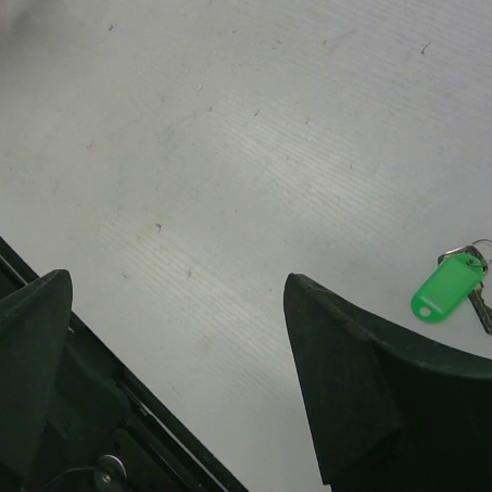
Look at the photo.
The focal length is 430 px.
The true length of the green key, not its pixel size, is 0.049 m.
